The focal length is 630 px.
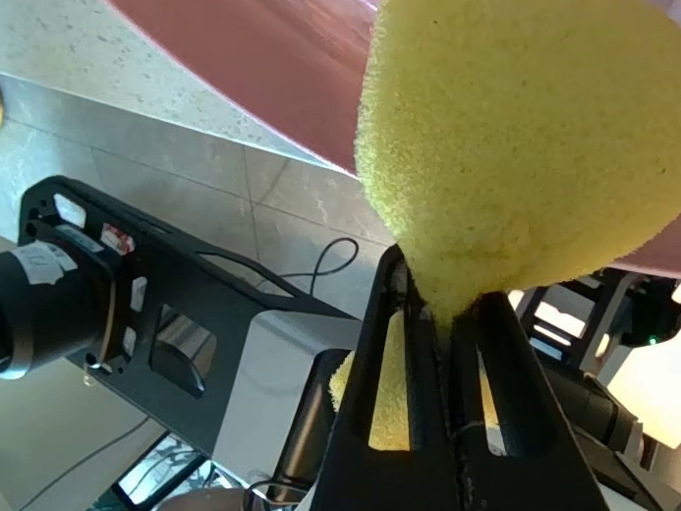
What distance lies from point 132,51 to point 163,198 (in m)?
1.560

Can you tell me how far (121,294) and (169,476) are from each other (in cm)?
185.5

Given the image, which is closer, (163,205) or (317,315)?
(317,315)

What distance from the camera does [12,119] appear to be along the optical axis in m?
2.104

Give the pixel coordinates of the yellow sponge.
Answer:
(528, 130)

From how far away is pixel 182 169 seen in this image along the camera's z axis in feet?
5.762

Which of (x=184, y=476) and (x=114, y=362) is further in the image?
(x=184, y=476)

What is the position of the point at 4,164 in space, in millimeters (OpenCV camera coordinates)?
(-1150, -309, 2248)

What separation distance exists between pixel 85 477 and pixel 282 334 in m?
1.363

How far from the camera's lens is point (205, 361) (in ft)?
1.530

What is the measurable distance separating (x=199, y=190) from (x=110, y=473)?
2.529 feet

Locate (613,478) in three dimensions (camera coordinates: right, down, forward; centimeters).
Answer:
(16.7, 13.6, 37.3)

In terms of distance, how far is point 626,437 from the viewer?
451mm

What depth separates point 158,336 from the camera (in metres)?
0.485

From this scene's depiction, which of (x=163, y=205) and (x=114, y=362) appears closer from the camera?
(x=114, y=362)

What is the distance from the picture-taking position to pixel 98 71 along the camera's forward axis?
1.205 feet

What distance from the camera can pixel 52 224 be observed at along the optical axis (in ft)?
1.623

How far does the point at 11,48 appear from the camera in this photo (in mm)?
402
